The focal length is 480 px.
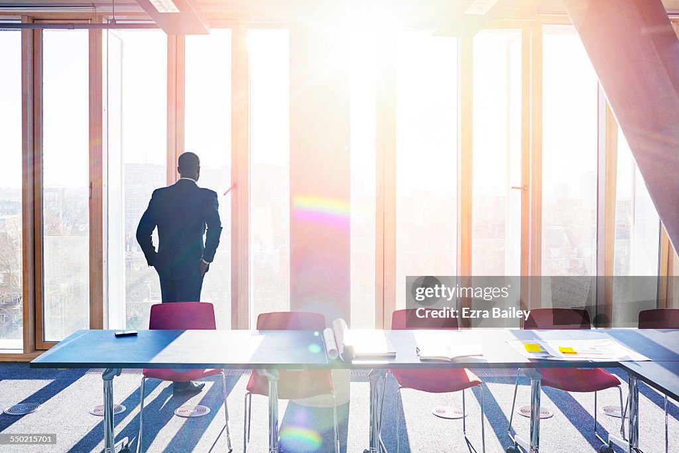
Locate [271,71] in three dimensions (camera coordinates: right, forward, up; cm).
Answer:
(-71, 496, 161)

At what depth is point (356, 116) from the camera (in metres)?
4.97

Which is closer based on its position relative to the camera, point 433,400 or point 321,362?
point 321,362

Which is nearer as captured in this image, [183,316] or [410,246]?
[183,316]

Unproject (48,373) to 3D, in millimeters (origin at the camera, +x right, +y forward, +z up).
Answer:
(-2685, 4406, -1359)

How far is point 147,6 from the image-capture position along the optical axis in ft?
9.82

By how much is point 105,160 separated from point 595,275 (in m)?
5.26

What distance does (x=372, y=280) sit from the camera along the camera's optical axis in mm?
4973

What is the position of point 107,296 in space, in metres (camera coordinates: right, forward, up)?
(-2.40, 4.94, -0.72)

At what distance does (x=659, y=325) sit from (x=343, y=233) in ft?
8.17

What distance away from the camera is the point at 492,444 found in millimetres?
3119

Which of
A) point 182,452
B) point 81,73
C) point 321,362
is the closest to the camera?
point 321,362

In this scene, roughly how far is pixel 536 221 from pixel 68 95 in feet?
16.4

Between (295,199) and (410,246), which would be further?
(410,246)

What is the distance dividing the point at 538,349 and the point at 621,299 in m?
3.17

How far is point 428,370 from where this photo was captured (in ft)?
10.4

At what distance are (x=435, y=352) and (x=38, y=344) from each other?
14.4 ft

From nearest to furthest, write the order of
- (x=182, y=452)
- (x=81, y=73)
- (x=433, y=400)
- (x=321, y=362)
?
(x=321, y=362) → (x=182, y=452) → (x=433, y=400) → (x=81, y=73)

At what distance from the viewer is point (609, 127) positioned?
4.96 meters

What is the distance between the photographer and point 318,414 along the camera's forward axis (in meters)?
3.58

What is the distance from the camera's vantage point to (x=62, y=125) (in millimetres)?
4895

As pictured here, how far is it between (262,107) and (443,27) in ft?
7.16

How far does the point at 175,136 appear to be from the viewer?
193 inches
